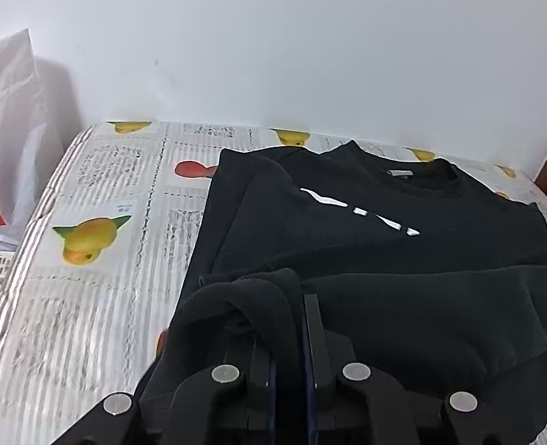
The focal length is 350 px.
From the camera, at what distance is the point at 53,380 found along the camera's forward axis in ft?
0.666

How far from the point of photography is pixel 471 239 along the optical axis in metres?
0.388

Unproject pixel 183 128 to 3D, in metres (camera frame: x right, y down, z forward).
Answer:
(-0.134, -0.138, 0.487)

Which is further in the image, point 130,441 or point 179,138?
point 179,138

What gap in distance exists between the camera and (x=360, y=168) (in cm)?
45.9

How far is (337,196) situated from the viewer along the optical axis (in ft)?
1.306

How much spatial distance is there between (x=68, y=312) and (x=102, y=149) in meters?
0.246

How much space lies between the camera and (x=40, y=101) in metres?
0.384

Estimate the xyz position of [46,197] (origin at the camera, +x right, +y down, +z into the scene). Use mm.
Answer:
(-264, -27, 338)

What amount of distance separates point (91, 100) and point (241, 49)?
0.798 feet

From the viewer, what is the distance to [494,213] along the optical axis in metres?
0.438

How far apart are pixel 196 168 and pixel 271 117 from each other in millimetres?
166

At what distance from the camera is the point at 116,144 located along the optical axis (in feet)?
1.405

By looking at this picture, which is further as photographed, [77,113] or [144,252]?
[77,113]

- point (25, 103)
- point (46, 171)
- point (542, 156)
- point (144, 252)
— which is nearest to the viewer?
point (144, 252)

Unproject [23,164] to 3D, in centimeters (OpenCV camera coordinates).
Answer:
(-35.6, -7.8, 39.3)

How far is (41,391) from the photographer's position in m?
0.193

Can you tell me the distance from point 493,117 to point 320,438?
0.703 m

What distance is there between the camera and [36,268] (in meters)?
0.269

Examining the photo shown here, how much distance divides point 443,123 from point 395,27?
8.38 inches

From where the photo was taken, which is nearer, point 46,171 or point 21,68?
point 21,68

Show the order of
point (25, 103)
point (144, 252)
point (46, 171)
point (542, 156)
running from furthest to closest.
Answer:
point (542, 156), point (46, 171), point (25, 103), point (144, 252)

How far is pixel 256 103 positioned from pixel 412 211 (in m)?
0.277
